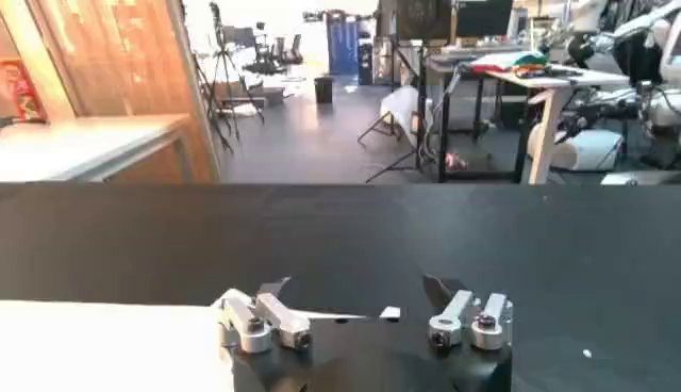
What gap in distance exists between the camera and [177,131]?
1.13 meters

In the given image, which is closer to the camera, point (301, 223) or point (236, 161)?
point (301, 223)

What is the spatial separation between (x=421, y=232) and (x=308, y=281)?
16.1 cm

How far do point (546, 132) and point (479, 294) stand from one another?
1487mm

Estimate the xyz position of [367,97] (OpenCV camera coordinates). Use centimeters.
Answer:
(38.8, -164.3, 554.3)

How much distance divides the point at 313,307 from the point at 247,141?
145.46 inches

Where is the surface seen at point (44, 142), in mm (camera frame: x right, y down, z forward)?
(-844, -164, 965)

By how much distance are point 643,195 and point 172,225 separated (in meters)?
0.68

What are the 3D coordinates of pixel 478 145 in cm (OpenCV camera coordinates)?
(127.1, -51.9, 325.9)

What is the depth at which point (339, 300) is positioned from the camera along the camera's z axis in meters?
0.34

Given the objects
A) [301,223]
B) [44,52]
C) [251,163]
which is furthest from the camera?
[251,163]

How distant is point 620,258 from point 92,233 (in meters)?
0.67

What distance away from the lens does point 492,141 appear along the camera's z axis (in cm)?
335.7

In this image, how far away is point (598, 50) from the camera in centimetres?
218.8

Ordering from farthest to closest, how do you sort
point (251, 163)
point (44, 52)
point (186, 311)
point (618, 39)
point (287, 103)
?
point (287, 103) → point (251, 163) → point (618, 39) → point (44, 52) → point (186, 311)

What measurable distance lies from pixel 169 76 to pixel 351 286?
135.8cm

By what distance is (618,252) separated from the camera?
381 millimetres

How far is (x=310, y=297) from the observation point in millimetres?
349

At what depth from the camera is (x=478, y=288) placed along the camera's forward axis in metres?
0.35

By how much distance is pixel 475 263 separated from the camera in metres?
0.38

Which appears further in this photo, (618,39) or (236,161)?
(236,161)

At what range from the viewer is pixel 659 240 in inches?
15.55

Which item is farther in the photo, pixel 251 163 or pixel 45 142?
pixel 251 163
